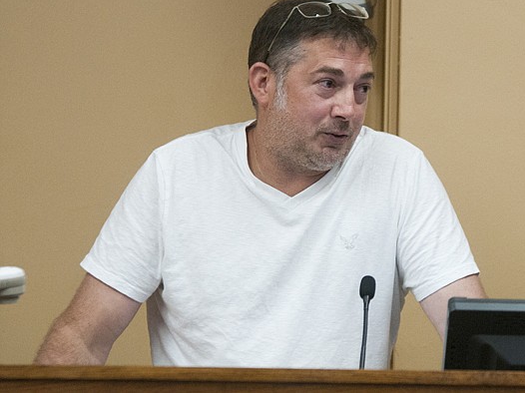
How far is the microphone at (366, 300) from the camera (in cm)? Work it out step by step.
Opposite edges: (369, 275), (359, 368)
Physical span parallel to the image plane ≈ 14.6 cm
Span in pixels = √((369 - 359)² + (368 - 275)²) = 94 px
Focal length ≈ 4060 px
Depth = focal length × physical span / span in pixels = 4060 × 14.6 / 94 = 630.6 cm
